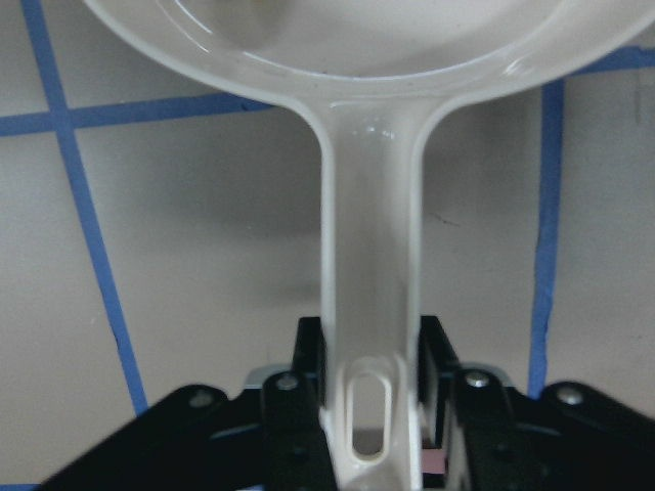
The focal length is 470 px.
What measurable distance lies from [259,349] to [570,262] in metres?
0.18

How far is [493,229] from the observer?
0.25 m

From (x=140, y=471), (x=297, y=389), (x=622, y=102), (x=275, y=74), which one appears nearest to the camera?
(x=140, y=471)

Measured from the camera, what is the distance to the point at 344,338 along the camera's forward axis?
15.7 centimetres

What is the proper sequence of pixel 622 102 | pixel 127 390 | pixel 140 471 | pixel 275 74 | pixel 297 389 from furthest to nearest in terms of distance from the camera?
pixel 127 390 > pixel 622 102 > pixel 275 74 > pixel 297 389 > pixel 140 471

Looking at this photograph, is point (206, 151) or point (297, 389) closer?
point (297, 389)

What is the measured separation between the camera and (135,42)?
146 mm

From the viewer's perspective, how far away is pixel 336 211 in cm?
15.4

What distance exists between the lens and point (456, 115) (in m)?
0.23

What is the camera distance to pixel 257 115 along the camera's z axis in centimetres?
23.9

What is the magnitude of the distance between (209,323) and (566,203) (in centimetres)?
20.2

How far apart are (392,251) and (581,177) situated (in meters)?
0.14

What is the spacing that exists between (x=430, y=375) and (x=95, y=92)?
0.22 m

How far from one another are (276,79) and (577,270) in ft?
0.60

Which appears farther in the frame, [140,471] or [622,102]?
[622,102]

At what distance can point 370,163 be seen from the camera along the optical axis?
0.15 m

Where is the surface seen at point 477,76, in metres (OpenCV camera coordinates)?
(0.054, -0.062, 0.174)

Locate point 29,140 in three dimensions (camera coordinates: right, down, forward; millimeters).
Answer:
(-159, -55, 248)

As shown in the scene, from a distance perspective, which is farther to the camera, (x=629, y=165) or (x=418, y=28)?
(x=629, y=165)

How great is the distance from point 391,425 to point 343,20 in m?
0.15

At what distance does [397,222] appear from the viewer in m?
0.15

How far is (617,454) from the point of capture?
3.54 inches

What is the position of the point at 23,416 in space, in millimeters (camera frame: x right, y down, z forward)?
(-191, 107, 292)
